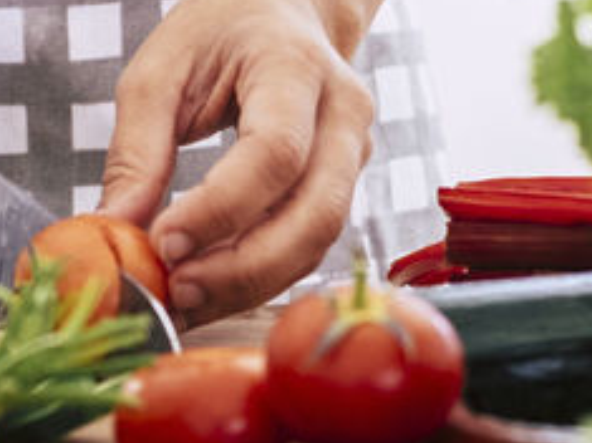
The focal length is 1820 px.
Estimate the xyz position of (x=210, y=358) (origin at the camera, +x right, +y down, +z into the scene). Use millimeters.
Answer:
(-45, 71, 949)

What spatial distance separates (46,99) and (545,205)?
614 millimetres

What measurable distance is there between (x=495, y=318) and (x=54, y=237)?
0.93 feet

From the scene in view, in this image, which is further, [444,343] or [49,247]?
[49,247]

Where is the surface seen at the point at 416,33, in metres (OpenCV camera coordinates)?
(0.13, -0.20, 2.00)

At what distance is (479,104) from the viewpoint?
4.38 m

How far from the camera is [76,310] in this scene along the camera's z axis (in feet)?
3.29

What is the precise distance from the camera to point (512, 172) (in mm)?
4418

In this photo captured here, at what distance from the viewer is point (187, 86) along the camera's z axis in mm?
1448

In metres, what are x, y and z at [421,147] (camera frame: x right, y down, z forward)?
(0.13, -0.08, 1.98)

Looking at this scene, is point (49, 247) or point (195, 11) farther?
point (195, 11)

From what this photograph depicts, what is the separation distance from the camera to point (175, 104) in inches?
55.7

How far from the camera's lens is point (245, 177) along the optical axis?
1290 millimetres

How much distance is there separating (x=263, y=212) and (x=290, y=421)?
0.45 meters

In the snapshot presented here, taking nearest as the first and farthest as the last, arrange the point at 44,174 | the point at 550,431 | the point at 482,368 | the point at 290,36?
the point at 550,431 → the point at 482,368 → the point at 290,36 → the point at 44,174

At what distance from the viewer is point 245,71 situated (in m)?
1.40

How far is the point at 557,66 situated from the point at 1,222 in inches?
21.9

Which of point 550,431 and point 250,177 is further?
point 250,177

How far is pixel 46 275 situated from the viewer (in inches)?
40.0

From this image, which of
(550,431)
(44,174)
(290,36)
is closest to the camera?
(550,431)

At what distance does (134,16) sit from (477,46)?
2609 millimetres

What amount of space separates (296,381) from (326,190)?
0.49m

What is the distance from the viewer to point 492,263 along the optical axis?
4.57ft
